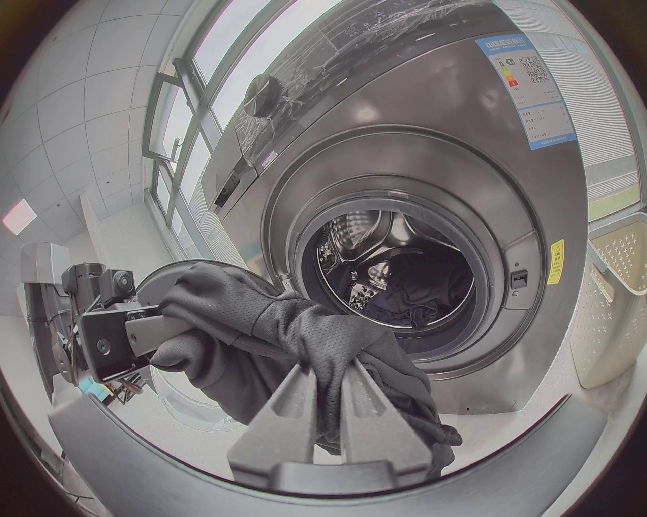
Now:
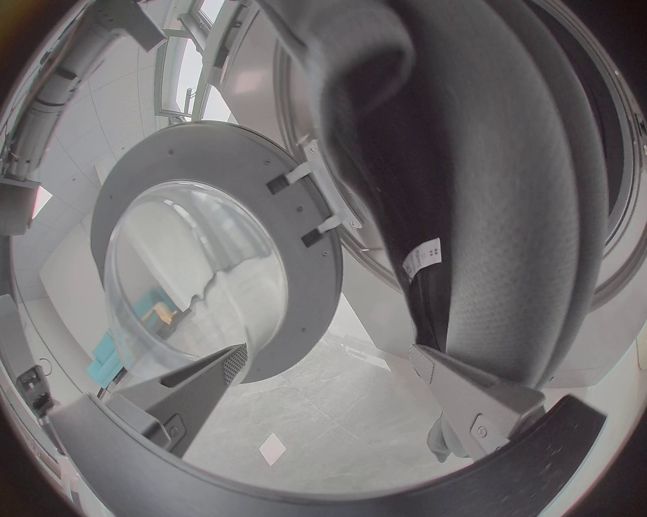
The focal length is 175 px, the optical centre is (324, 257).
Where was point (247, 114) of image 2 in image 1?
[243, 248]
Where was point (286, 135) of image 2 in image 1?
[270, 270]
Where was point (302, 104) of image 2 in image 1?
[281, 261]
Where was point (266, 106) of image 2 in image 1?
[257, 252]
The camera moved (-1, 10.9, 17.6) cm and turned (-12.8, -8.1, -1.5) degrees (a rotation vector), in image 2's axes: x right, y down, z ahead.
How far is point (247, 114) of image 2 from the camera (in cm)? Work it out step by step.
In image 1: (243, 248)
Lens distortion: too large to triangulate
Depth: about 20.9 cm
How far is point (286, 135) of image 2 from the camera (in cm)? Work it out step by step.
In image 1: (270, 270)
Lens distortion: too large to triangulate
Depth: about 20.1 cm
